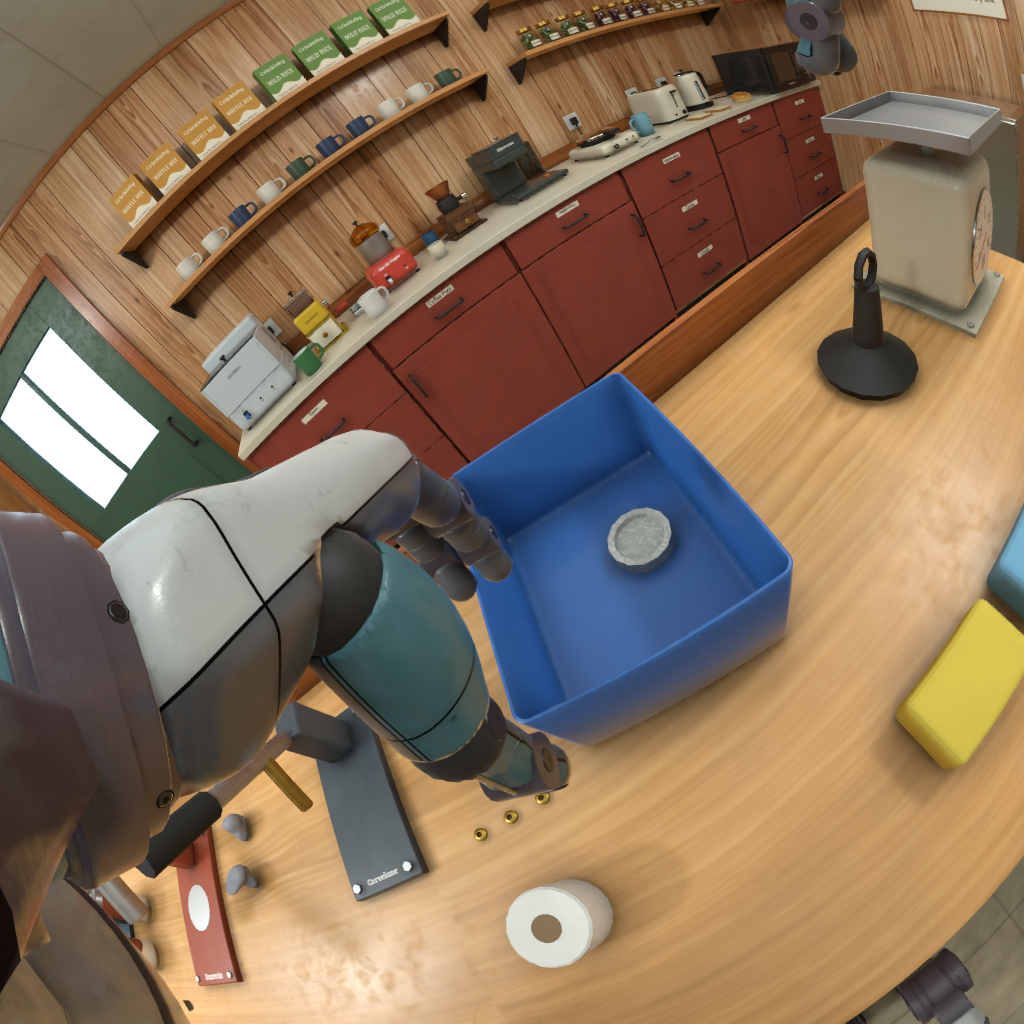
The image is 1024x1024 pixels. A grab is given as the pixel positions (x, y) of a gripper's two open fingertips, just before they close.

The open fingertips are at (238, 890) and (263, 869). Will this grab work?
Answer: Yes

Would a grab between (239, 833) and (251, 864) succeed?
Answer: No

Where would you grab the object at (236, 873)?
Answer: [[245, 853], [257, 909]]

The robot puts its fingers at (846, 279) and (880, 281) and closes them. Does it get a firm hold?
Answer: Yes

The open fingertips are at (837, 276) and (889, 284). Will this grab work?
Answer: Yes

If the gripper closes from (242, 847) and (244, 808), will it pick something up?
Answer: Yes

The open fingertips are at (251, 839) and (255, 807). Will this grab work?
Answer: No

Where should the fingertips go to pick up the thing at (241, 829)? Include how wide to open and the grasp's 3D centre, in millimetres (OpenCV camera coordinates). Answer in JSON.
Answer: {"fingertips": [[241, 810], [246, 846]], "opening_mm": 56, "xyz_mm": [-368, 434, 445]}

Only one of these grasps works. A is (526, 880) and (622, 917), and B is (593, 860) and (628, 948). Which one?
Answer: A

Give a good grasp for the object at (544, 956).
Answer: [[538, 875], [591, 964]]

